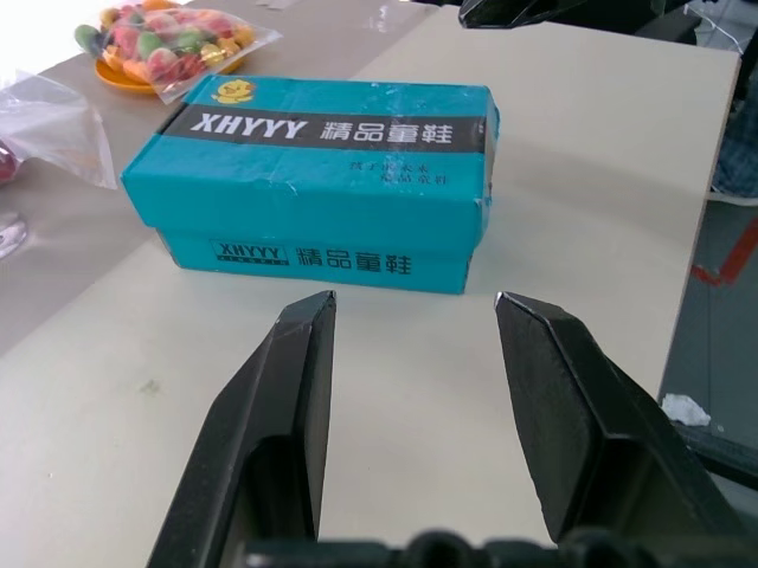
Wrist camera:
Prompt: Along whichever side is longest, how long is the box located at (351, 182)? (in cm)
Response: 20.3 cm

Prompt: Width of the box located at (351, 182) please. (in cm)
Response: 13.5 cm

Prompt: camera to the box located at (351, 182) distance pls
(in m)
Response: 0.244 m

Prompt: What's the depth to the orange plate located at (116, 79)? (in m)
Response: 0.484 m

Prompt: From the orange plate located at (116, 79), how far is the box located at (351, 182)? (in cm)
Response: 39.1 cm

